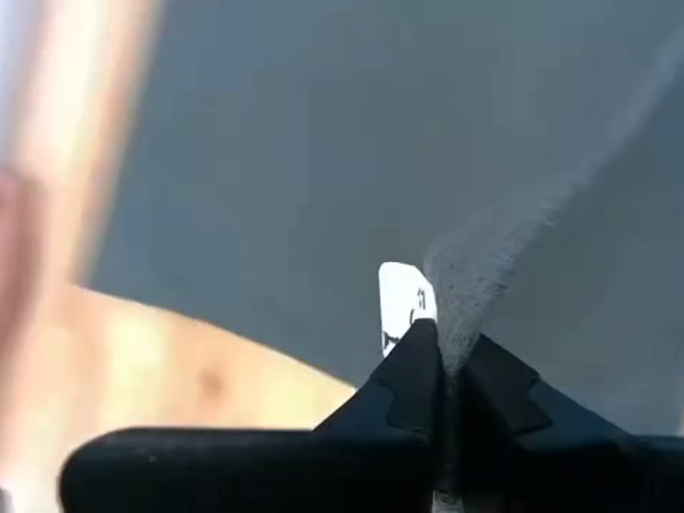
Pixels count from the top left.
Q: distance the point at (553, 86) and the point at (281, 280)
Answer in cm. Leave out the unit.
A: 17
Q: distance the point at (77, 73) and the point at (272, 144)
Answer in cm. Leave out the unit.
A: 18
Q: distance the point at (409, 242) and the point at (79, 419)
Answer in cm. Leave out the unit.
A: 26
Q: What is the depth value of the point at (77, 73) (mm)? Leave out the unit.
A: 353
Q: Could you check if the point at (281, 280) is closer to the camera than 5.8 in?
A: No
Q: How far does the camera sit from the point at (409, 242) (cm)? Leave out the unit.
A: 24
